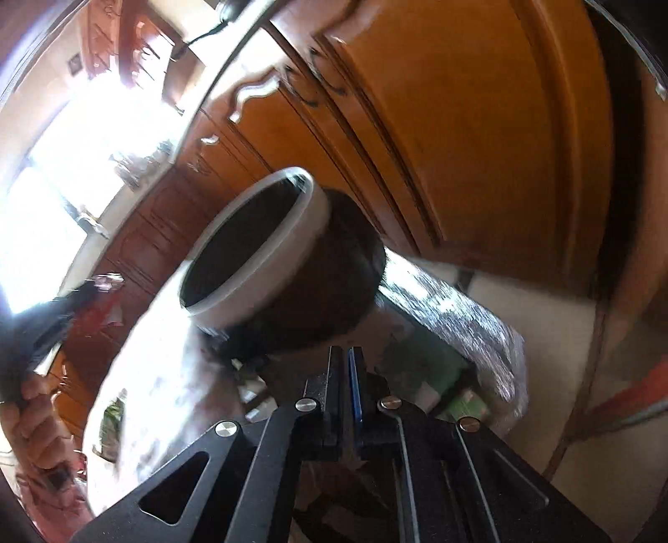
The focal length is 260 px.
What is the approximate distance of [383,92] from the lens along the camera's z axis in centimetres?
30.7

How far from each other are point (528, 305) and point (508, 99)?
440 millimetres

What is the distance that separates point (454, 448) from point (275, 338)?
16.6 cm

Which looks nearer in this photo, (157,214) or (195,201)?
(157,214)

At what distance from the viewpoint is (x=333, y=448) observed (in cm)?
6.6

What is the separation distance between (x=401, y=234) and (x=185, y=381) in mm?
556

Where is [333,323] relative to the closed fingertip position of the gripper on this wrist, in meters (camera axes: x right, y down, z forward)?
(-0.006, -0.005, 0.090)

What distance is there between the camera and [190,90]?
4.141 ft

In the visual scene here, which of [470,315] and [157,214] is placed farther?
[157,214]

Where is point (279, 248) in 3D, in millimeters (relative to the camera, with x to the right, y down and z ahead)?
(-42, -27, 178)

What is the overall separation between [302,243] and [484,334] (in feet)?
0.932

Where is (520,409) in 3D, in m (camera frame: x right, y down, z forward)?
(0.237, 0.160, 0.245)

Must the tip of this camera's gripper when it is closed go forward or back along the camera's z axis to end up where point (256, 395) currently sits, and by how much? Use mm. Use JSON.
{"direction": "forward", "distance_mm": 66}

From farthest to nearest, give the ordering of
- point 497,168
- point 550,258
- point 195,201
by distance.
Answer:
point 195,201 → point 550,258 → point 497,168

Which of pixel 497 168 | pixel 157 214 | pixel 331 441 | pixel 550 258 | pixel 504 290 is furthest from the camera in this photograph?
pixel 157 214

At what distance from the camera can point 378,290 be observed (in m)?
0.242

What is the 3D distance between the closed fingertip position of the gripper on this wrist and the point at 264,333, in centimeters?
9.2

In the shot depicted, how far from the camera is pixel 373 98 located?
12.87 inches

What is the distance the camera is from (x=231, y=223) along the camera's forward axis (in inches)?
12.60

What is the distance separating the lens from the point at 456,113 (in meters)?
0.272

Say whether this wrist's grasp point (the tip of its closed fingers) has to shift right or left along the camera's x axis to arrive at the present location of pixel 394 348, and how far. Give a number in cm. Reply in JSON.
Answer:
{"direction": "right", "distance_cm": 7.5}

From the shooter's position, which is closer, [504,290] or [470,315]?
[470,315]

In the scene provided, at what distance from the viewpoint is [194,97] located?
492 mm

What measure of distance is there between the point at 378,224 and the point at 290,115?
0.347 m

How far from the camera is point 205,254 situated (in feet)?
0.995

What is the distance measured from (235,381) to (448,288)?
1.130 feet

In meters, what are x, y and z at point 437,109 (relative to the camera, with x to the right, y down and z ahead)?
(0.141, -0.252, 0.284)
